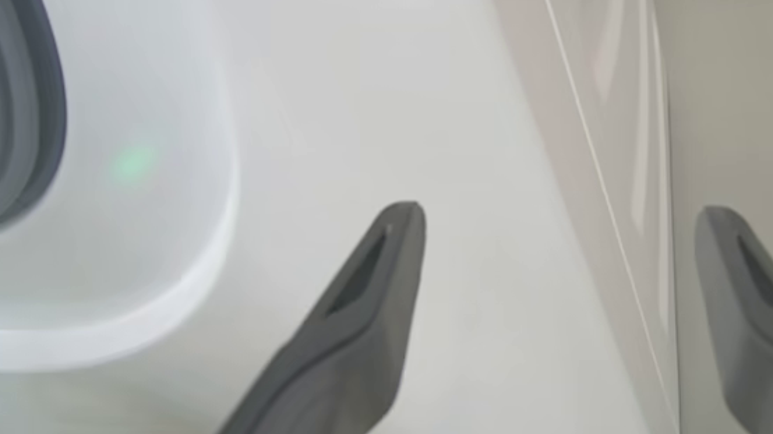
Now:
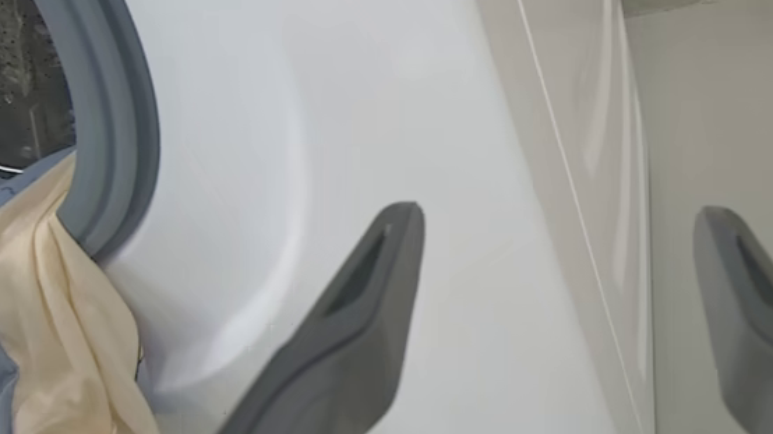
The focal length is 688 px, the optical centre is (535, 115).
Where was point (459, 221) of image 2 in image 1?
[435, 150]
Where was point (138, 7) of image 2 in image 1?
out of view
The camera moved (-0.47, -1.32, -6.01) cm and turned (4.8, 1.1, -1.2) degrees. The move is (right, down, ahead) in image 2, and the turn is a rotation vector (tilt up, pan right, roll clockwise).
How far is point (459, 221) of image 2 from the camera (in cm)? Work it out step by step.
Same point in image 1: (435, 150)
Lens distortion: small
Corrected for the turn = (435, 150) rotated by (-4.8, -1.1, 1.2) degrees = (419, 206)
Disparity in x = 419 − 459 = -40 px
Pixels from centre = 419 − 535 = -116 px
Depth = (focal length × move right − pixels from centre × move ahead) / disparity = (688 × (-0.47) − (-116) × (-6.01)) / (-40) = (-323.36 − 697.16) / (-40) = -1020.52 / (-40) = 25.5 cm
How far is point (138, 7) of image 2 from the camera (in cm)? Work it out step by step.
Same point in image 1: out of view, so can't triangulate
Estimated depth ≈ 23.5 cm
